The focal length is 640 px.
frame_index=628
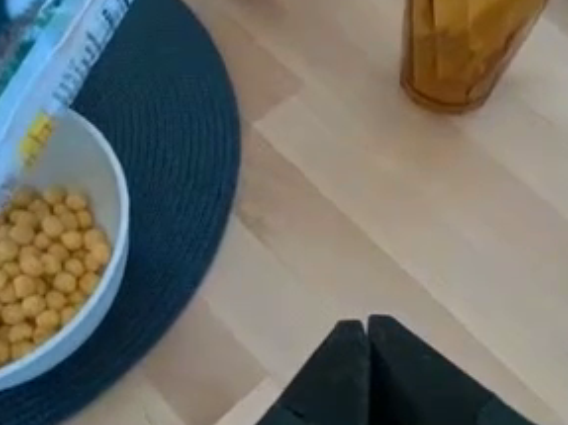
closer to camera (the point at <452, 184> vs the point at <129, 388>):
point at <129, 388>
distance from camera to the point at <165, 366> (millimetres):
332
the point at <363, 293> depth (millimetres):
349
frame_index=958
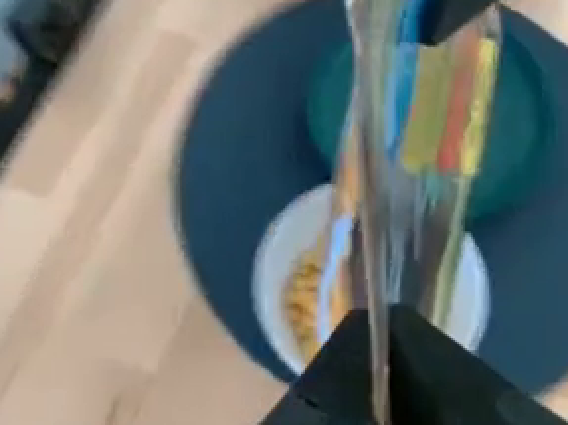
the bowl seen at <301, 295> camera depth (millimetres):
470
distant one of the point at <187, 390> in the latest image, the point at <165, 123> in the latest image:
point at <165, 123> in the latest image
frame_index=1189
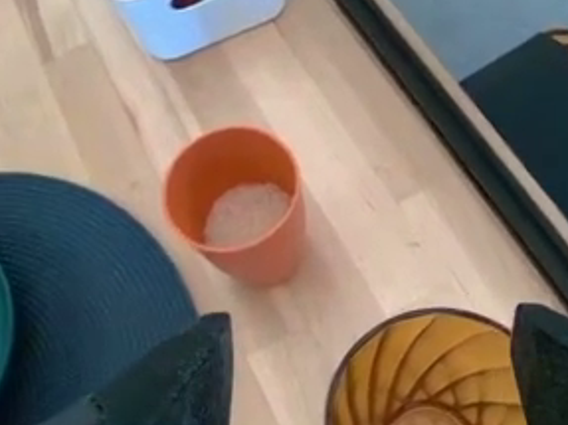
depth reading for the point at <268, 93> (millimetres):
519
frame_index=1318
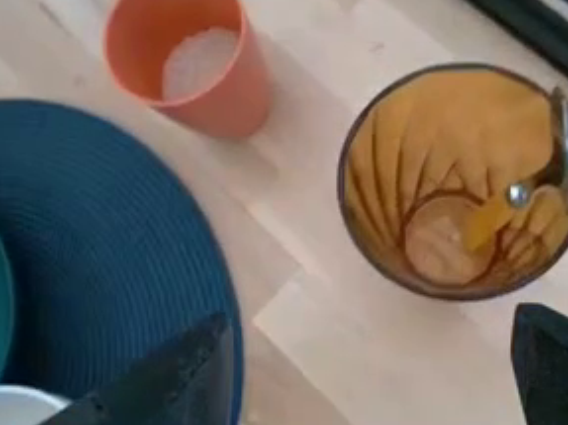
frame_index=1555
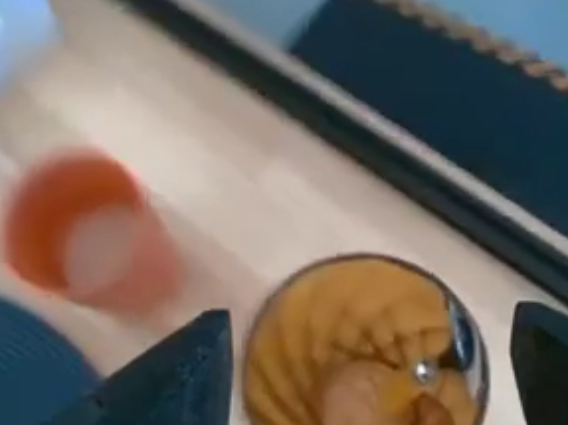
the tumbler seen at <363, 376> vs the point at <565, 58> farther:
point at <565, 58>
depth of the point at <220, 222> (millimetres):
443
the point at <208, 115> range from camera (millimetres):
478
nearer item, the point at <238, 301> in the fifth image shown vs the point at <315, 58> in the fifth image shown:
point at <238, 301> in the fifth image shown
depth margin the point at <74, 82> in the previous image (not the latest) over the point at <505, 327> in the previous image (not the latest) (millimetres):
106
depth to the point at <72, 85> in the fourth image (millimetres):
475
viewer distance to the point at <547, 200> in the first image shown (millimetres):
374
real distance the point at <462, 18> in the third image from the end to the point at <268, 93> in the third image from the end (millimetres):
1116
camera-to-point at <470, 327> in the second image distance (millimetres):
421
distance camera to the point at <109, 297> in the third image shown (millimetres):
458
